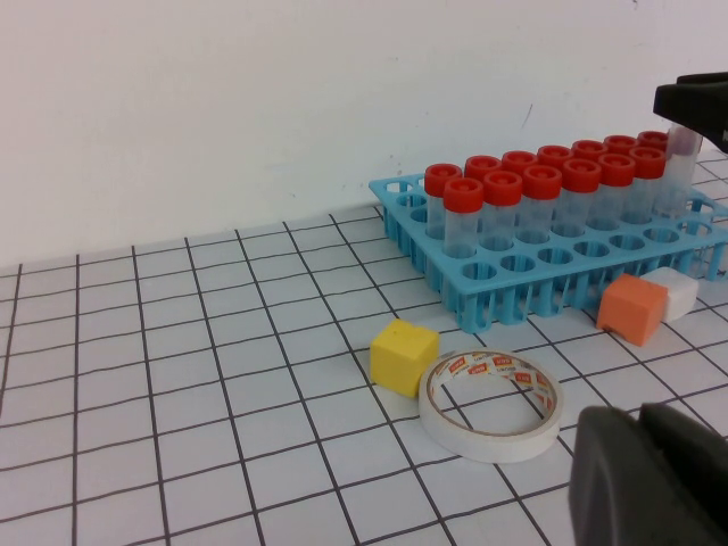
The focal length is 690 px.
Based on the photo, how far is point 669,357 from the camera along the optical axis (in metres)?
0.512

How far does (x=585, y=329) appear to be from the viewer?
0.541m

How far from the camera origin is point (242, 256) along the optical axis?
63.1cm

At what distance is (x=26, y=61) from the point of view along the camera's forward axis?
53.9 centimetres

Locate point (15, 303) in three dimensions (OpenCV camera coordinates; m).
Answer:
(-0.284, 0.018, 0.566)

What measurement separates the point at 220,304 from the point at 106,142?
0.172 metres

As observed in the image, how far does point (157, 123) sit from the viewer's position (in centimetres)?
59.7

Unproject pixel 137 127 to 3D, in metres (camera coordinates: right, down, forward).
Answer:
(-0.195, -0.130, 0.593)

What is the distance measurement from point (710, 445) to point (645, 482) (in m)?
0.017

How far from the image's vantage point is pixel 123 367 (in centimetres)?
49.7

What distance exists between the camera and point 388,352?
0.461 m

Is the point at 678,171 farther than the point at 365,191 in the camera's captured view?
No

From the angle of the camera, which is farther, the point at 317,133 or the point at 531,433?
the point at 317,133

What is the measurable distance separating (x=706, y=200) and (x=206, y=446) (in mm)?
477

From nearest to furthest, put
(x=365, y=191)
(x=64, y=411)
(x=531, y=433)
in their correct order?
1. (x=531, y=433)
2. (x=64, y=411)
3. (x=365, y=191)

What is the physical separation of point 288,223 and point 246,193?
0.053 meters

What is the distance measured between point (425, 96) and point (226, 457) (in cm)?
40.3

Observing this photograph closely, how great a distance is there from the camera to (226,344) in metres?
0.521

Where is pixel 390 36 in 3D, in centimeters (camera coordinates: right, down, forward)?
(2.2, -22.0, 62.7)

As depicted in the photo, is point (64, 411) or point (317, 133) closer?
point (64, 411)

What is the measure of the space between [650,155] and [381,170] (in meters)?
0.254

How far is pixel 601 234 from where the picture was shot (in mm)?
558

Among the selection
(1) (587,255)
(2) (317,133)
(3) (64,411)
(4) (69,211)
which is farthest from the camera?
(2) (317,133)
